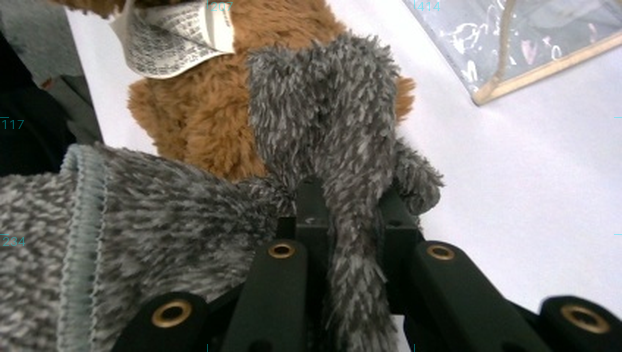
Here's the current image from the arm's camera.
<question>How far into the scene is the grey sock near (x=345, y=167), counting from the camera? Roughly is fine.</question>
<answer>About 10 cm.</answer>
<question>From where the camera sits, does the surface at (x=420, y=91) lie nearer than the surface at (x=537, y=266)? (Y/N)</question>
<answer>N</answer>
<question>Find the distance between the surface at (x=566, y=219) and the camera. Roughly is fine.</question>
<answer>I'd estimate 24 cm.</answer>
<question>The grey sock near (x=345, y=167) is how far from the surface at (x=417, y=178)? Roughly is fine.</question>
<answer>The distance is about 3 cm.</answer>
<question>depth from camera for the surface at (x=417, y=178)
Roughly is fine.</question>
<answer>Depth: 11 cm.</answer>
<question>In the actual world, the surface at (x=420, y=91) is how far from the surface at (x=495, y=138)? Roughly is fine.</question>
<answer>Best guess: 7 cm.</answer>
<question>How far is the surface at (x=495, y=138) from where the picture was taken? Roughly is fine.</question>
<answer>The surface at (x=495, y=138) sits about 26 cm away.</answer>
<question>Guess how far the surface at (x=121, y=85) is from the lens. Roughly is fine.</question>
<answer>Depth: 27 cm.</answer>
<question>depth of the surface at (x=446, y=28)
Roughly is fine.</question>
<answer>Its depth is about 30 cm.</answer>
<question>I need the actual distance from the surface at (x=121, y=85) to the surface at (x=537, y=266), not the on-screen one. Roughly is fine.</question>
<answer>approx 35 cm</answer>
